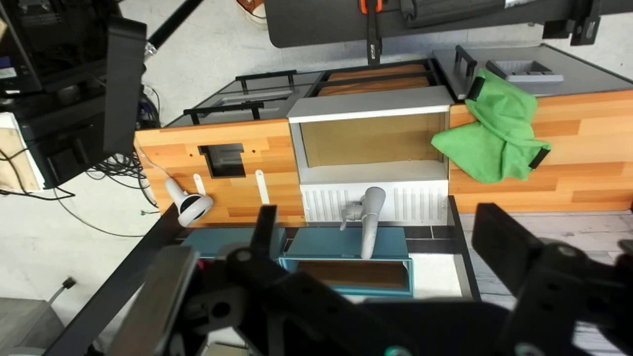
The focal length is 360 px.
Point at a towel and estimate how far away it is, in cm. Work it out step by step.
Position in the image: (510, 128)
Edges: (469, 175), (527, 93)
Size in the image = √((527 - 469)² + (175 - 93)²) = 100 px
Real size ≈ 18.7 cm
Depth = focal length × real size / size in the image = 360 × 18.7 / 100 = 67.3 cm
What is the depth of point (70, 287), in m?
2.27
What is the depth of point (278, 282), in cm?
9.4
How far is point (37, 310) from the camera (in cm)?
228.9
